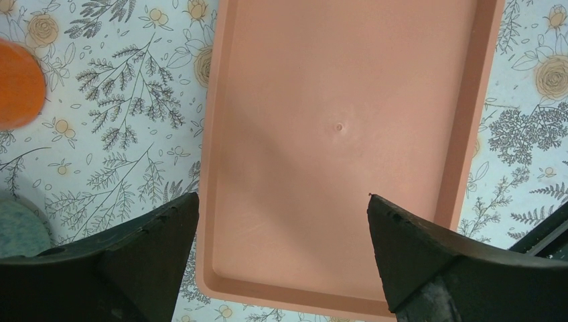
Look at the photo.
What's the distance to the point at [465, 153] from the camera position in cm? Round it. The camera depth at the point at [465, 153] is 25cm.
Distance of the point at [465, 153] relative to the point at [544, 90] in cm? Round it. Measured in 3D, the distance from the point at [544, 90] to the point at [465, 153] is 12cm.
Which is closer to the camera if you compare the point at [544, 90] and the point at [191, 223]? Checking the point at [544, 90] against the point at [191, 223], the one with less depth is the point at [191, 223].
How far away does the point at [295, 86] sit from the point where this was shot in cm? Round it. The camera is separated from the point at [295, 86] by 26cm.
